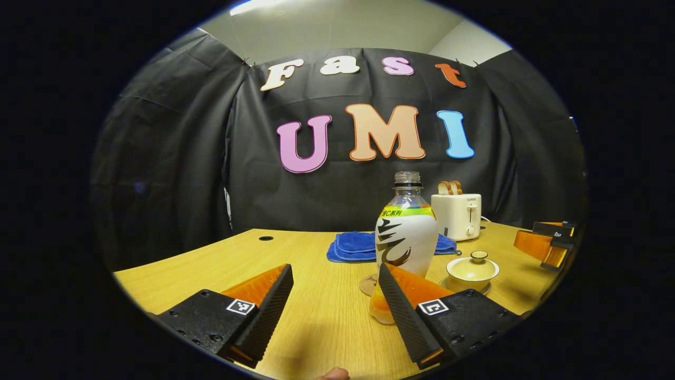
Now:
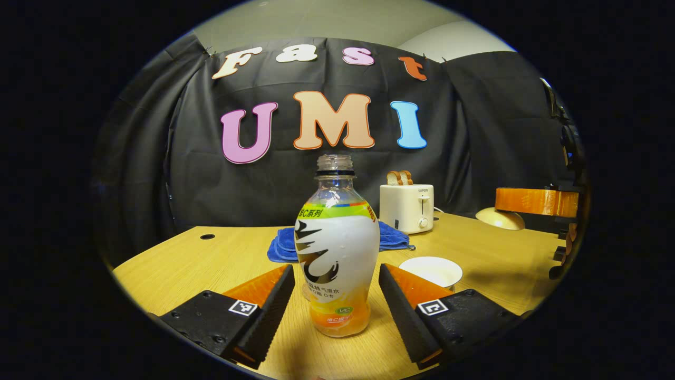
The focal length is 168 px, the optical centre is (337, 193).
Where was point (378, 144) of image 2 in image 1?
[429, 155]
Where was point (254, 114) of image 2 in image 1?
[309, 126]
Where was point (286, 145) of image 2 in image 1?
[341, 156]
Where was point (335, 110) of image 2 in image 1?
[386, 122]
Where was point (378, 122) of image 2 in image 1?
[427, 132]
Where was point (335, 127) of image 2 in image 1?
[387, 139]
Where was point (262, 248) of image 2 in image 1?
[322, 250]
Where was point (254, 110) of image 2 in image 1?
[309, 122]
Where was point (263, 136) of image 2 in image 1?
[320, 147]
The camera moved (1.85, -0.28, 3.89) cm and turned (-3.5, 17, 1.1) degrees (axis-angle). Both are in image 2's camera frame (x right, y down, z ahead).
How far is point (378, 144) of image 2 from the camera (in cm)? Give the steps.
In image 1: (429, 155)
Lens distortion: too large to triangulate
Depth ≈ 66.3 cm
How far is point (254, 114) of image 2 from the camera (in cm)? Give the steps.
In image 1: (309, 126)
Lens distortion: too large to triangulate
Depth ≈ 54.7 cm
